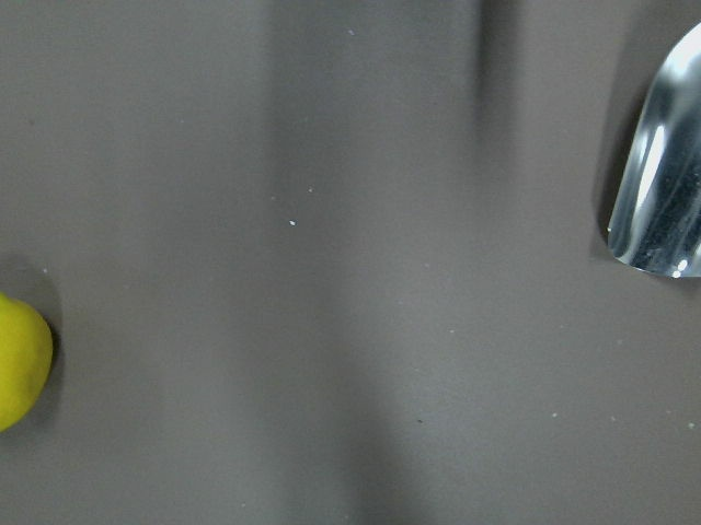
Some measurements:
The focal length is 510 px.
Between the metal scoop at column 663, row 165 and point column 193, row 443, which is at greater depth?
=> Looks like point column 193, row 443.
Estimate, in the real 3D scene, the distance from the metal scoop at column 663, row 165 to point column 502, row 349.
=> My estimate is 13.8 centimeters.
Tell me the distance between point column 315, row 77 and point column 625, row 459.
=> My estimate is 30.4 centimeters.
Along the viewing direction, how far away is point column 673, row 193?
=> Point column 673, row 193 sits about 28.3 centimeters away.
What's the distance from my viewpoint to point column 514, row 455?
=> Approximately 32.1 centimeters.
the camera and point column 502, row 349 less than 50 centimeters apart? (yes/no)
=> yes
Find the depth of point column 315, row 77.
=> I'd estimate 30.5 centimeters.
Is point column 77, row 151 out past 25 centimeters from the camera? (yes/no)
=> yes
